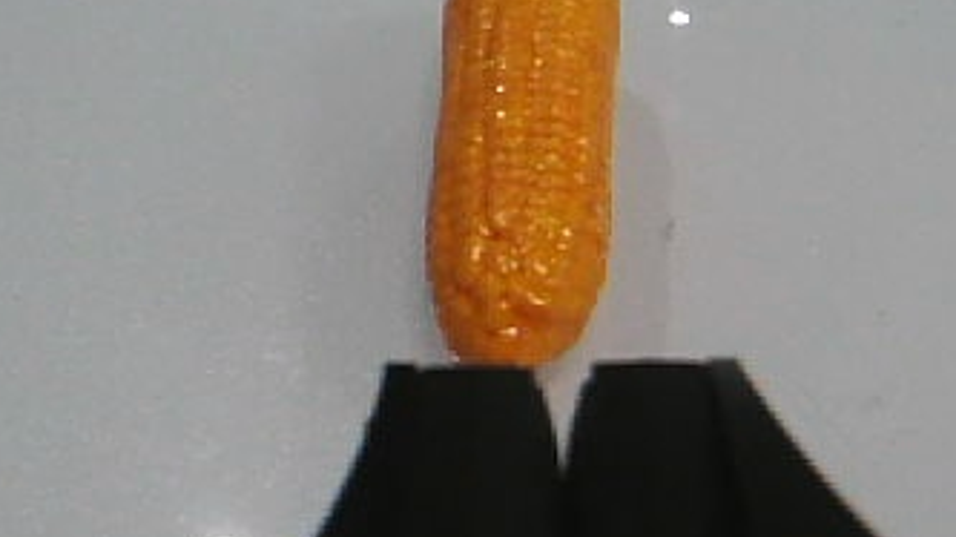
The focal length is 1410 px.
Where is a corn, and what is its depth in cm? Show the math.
Location: (515, 242)
Edge pixels: (438, 139), (610, 147)
Apparent span = √((610 - 438)² + (147 - 139)²) = 172 px
Physical span ≈ 3.7 cm
Distance = focal length · physical span / apparent span = 1410 · 3.7 / 172 = 30.3 cm
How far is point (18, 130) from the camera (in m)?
0.36
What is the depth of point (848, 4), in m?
0.40
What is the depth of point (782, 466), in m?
0.10
